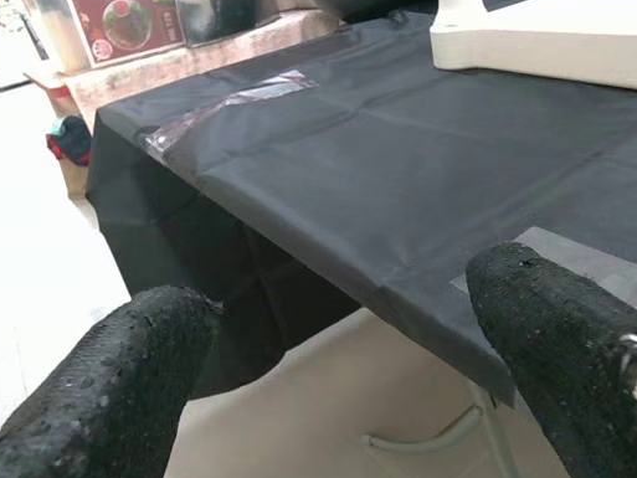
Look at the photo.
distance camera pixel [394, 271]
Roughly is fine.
21 centimeters
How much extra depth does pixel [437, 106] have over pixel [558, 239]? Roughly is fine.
17 centimeters
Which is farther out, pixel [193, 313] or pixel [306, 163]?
pixel [306, 163]
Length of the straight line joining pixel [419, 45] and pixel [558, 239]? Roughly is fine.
42 centimeters
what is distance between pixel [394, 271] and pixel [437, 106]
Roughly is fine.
21 centimeters
